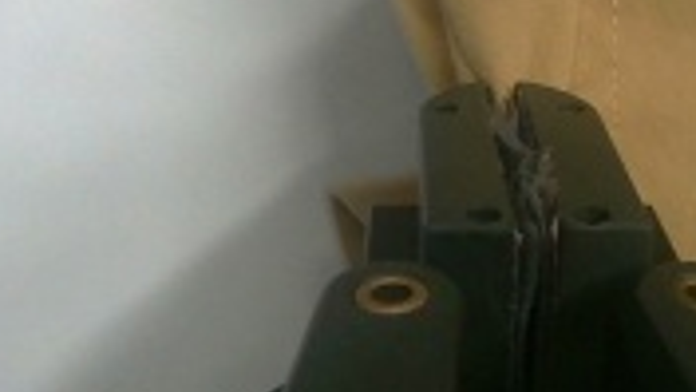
- Tell me if the spot at pixel x=338, y=322 is beyond 0.1 m from the camera. Return a boolean.
- False
- please estimate depth for the spot at pixel x=211, y=89
Give it in m.
- I'd estimate 0.161 m.
- Could you check if the spot at pixel x=73, y=314 is closer to the camera than 0.06 m? Return a boolean.
- False
- Guess how far the spot at pixel x=9, y=267 is from the lens. Give it in m.
- 0.146 m from the camera.
- Guess how far the spot at pixel x=389, y=152 is from the lens. Give it in m.
- The spot at pixel x=389, y=152 sits about 0.159 m away.
